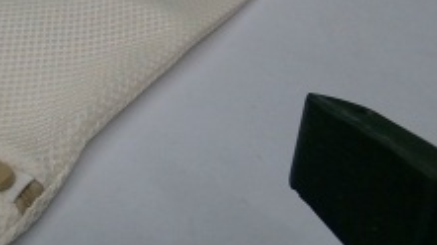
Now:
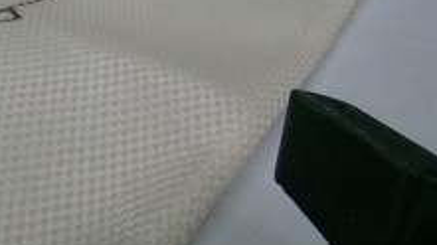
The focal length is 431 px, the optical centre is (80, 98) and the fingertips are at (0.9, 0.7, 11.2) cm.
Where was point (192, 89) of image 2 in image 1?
[153, 13]
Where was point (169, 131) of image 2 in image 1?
[136, 37]
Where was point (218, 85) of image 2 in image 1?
[171, 10]
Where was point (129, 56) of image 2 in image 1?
out of view
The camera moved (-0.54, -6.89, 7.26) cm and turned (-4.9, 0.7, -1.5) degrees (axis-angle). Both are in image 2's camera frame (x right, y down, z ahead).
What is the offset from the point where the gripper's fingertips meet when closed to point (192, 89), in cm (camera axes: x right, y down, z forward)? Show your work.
Match in image 1: (153, 13)
Lens distortion: small
Without the rotation = (153, 13) rotated by (4.9, -0.7, 1.5) degrees = (152, -24)
Parallax in y = -24 - 89 = -113 px
Pixels from centre = -24 - 98 = -122 px
Depth = (focal length × move down - pixels from centre × move ahead) / parallax = (431 × (-6.89) - (-122) × 7.26) / (-113) = (-2969.59 - (-885.72)) / (-113) = -2083.87 / (-113) = 18.4 cm
Right of the camera = (x - centre x) × depth / focal length = (192 - 80) × 18.4 / 431 = 4.8 cm
Down from the camera = (y - centre y) × depth / focal length = (89 - 98) × 18.4 / 431 = -0.4 cm
From the fingertips = (right, down, depth) - fingertips = (4.8, -0.4, 18.4) - (0.9, 0.7, 11.2) = (3.9, -1.1, 7.2) cm
Would closing now pinch that exact spot? no
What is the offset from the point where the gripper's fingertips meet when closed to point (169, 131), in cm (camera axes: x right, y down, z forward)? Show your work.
Match in image 1: (136, 37)
Lens distortion: small
Without the rotation = (136, 37) rotated by (4.9, -0.7, 1.5) degrees = (134, 0)
Parallax in y = 0 - 131 = -131 px
Pixels from centre = 0 - 98 = -98 px
Depth = (focal length × move down - pixels from centre × move ahead) / parallax = (431 × (-6.89) - (-98) × 7.26) / (-131) = (-2969.59 - (-711.48)) / (-131) = -2258.11 / (-131) = 17.2 cm
Right of the camera = (x - centre x) × depth / focal length = (169 - 80) × 17.2 / 431 = 3.6 cm
Down from the camera = (y - centre y) × depth / focal length = (131 - 98) × 17.2 / 431 = 1.3 cm
From the fingertips = (right, down, depth) - fingertips = (3.6, 1.3, 17.2) - (0.9, 0.7, 11.2) = (2.7, 0.6, 6.0) cm
Would closing now pinch that exact spot? no
